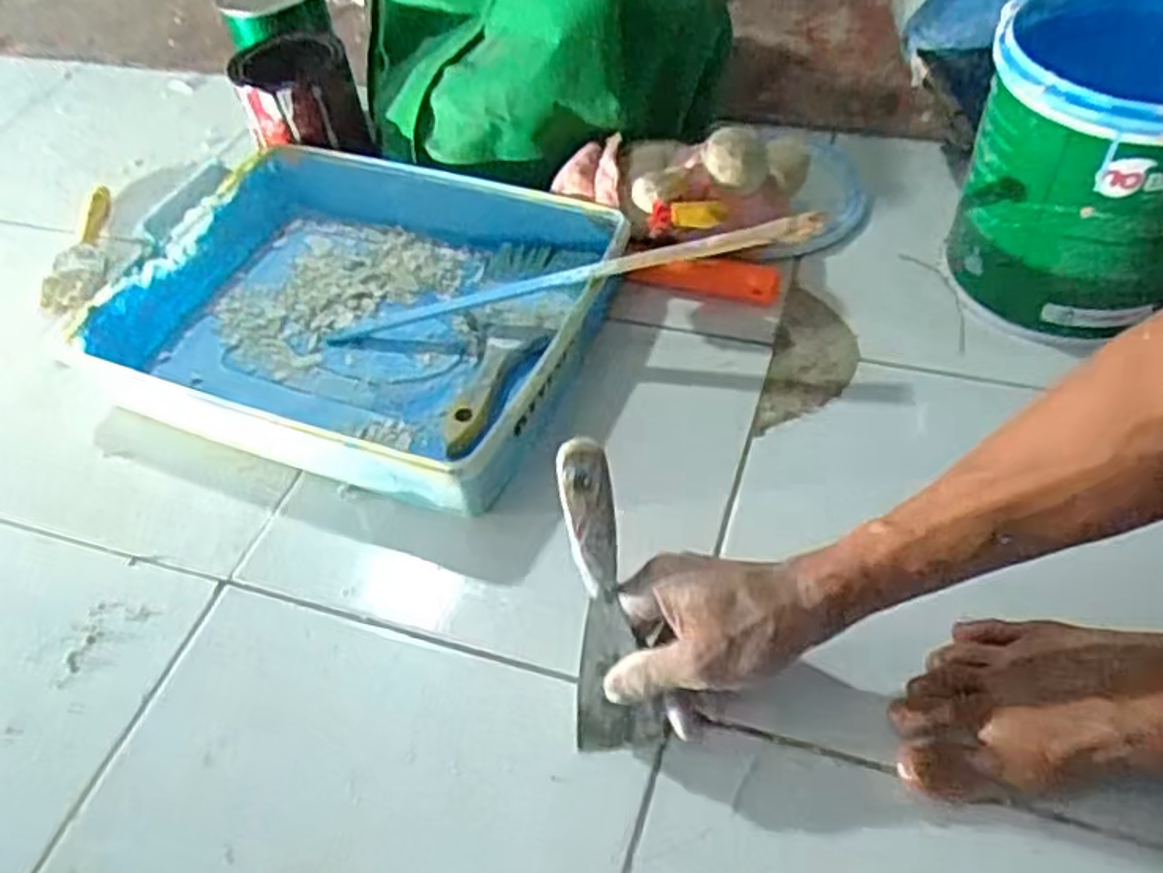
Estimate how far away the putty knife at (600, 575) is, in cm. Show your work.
Opposite edges: (593, 440), (616, 750)
Real span parallel to the image plane ≈ 16.6 cm
Span in the image = √((616 − 593)² + (750 − 440)²) = 311 px
Focal length ≈ 890 px
Distance from the camera = focal length × real span / span in the image = 890 × 16.6 / 311 = 47.5 cm
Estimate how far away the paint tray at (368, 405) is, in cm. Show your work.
Opposite edges: (95, 294), (551, 406)
Real span parallel to the image plane ≈ 37.0 cm
Span in the image = √((551 − 95)² + (406 − 294)²) = 470 px
Distance from the camera = focal length × real span / span in the image = 890 × 37.0 / 470 = 70.1 cm
